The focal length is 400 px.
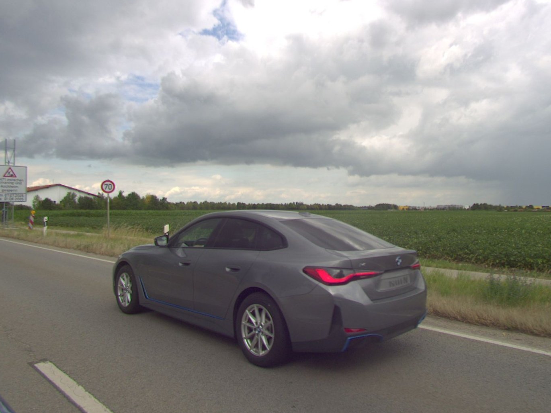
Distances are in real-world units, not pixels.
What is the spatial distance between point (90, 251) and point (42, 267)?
3.74 m

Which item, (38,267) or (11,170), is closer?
(38,267)

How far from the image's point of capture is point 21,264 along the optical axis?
1160 centimetres

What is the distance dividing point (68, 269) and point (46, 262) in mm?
2111

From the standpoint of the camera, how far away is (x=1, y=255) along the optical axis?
1434 cm

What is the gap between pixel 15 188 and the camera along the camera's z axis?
29.6 metres

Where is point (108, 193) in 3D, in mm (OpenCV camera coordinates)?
(-7367, -572, 18560)

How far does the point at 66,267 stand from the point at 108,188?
25.9ft

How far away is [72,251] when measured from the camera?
51.0 ft

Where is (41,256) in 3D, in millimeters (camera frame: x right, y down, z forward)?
(-7941, 1625, 14424)

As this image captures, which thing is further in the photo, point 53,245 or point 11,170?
point 11,170

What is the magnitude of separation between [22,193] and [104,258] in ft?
68.7

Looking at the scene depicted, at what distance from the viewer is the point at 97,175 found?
61.1 ft

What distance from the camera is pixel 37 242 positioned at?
19.0 m

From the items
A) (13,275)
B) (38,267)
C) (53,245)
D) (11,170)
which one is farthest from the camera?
(11,170)

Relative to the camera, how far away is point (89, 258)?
43.7ft

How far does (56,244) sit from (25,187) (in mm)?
15332

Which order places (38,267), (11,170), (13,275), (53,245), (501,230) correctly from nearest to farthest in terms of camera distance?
(13,275) < (38,267) < (53,245) < (501,230) < (11,170)

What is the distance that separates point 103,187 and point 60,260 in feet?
19.9

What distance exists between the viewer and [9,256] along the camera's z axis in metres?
13.8

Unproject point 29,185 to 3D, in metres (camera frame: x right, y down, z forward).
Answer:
(-17.46, -1.54, 30.15)

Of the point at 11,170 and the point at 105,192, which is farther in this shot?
the point at 11,170

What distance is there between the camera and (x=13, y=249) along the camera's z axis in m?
16.7
